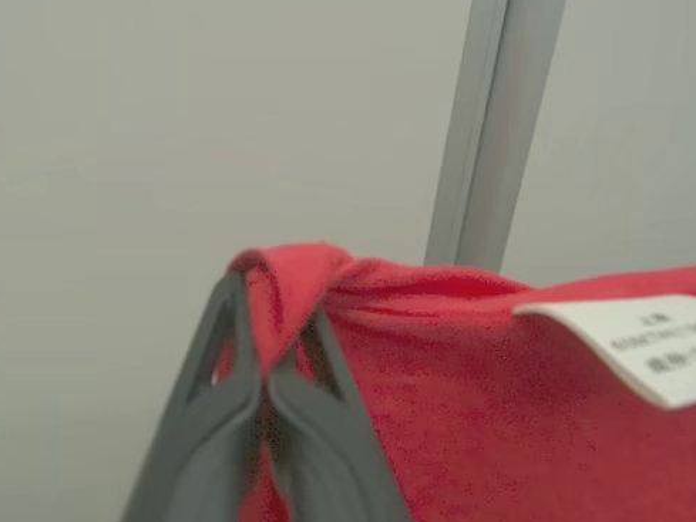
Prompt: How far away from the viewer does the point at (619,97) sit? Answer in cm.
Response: Around 53.1 cm

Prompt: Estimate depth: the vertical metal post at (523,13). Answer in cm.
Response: Around 48.7 cm

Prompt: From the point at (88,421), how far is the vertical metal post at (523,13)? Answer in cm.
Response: Around 41.5 cm

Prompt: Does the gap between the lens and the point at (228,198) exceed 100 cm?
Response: No

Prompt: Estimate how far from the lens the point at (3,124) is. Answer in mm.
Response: Around 383 mm

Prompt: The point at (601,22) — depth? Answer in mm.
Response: Around 504 mm

